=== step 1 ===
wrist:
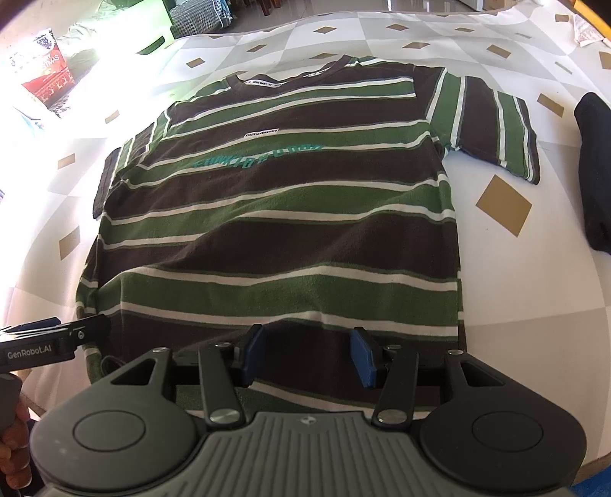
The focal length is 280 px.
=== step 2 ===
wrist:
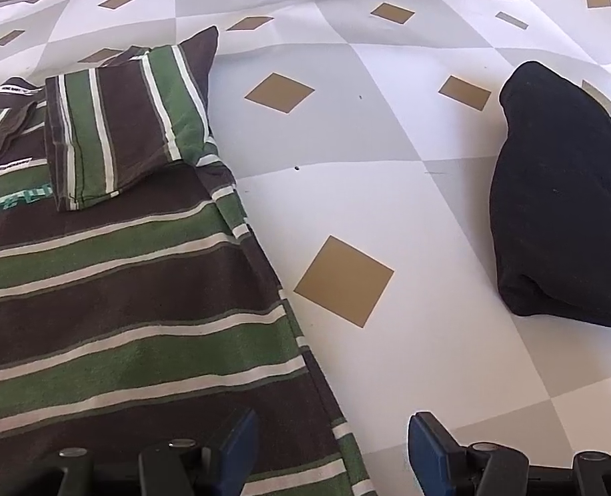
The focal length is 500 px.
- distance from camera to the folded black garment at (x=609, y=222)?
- Roughly 287 millimetres
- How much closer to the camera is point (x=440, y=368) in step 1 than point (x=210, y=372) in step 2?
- 145 millimetres
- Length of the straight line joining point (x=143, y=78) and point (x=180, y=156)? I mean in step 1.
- Roughly 534 millimetres
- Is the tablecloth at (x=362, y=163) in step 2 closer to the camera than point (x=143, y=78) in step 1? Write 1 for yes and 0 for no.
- 1
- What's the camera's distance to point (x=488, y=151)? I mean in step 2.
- Roughly 364 millimetres
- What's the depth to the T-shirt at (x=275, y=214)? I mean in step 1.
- Roughly 203 millimetres
